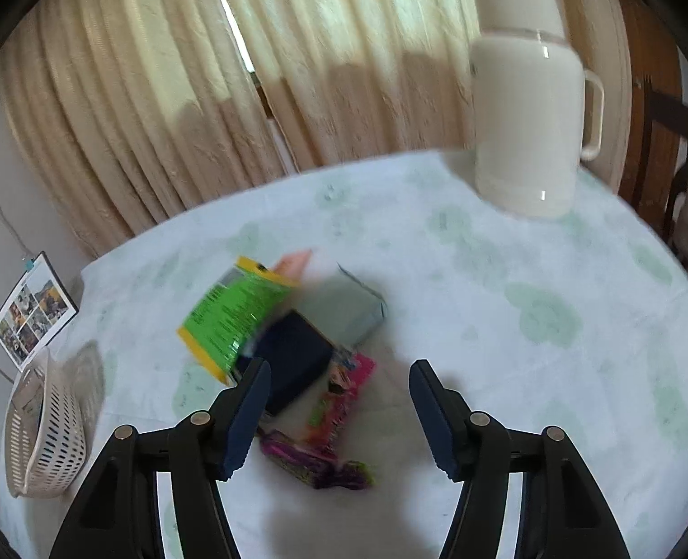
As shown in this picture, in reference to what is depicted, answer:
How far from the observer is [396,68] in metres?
0.550

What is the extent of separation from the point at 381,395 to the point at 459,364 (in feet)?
0.173

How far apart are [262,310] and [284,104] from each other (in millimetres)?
708

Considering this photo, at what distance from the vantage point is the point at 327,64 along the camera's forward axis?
58.7cm

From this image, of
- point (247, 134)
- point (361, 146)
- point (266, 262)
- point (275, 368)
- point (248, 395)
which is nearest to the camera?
point (248, 395)

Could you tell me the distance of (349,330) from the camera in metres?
0.178

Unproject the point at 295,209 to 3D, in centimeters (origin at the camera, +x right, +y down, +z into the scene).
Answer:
(-6.0, -8.7, 33.4)

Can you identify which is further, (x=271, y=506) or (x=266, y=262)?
(x=266, y=262)

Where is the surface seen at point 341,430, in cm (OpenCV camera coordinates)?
(-0.1, 8.8, 14.5)

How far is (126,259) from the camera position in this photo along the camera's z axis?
0.370m

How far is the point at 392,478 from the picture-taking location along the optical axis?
0.389 ft

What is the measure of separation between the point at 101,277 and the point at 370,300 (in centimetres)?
51.3

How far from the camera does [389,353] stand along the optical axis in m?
0.175

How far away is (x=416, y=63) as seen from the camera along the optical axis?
1.932 feet

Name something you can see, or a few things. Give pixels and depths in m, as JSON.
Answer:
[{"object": "white thermos jug", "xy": [530, 120], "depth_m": 0.171}, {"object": "grey packet", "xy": [349, 310], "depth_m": 0.188}, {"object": "dark blue packet", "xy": [295, 357], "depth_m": 0.171}]

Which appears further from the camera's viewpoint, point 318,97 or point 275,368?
point 318,97

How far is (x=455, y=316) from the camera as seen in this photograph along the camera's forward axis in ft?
0.594

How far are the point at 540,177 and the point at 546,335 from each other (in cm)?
15.1
